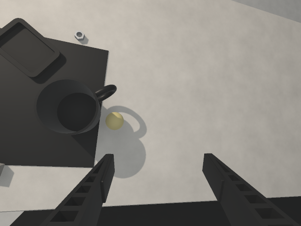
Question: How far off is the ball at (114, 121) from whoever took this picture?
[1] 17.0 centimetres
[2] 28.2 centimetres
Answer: 2

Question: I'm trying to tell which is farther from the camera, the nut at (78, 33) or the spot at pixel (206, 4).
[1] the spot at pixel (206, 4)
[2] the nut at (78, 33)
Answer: 1

